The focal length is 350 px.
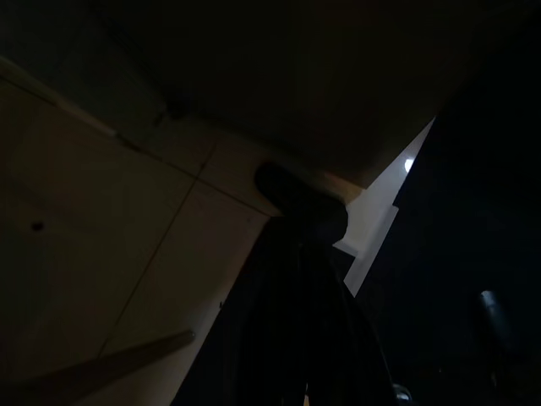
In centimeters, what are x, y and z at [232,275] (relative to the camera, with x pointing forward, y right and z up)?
(68.0, -8.3, -14.3)

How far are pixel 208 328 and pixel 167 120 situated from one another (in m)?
0.443

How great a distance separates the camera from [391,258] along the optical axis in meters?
0.663

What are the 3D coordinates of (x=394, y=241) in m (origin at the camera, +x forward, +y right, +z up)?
(0.668, 0.233, -0.075)

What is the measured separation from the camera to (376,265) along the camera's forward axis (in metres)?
0.662

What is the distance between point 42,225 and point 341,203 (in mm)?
653

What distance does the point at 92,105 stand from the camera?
580 mm

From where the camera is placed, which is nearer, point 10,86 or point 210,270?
point 210,270

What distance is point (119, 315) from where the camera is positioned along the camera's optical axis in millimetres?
686

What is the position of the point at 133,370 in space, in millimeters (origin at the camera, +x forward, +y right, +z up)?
(509, -208, -249)

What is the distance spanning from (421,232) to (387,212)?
7.4 cm

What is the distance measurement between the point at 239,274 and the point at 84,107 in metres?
0.402

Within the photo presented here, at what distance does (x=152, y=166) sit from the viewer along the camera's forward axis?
2.409 ft

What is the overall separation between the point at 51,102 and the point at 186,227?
45.1cm

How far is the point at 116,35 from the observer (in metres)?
0.540

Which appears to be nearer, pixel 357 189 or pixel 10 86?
pixel 357 189

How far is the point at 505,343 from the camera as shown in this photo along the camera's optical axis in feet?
2.069

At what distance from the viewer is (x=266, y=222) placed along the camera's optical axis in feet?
2.275

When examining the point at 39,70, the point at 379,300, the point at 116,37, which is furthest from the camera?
the point at 379,300

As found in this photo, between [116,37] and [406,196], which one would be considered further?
[406,196]

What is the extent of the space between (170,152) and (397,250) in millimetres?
506

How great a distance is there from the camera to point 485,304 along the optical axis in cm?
64.2

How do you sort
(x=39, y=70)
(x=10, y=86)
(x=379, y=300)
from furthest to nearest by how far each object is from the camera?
(x=10, y=86)
(x=379, y=300)
(x=39, y=70)
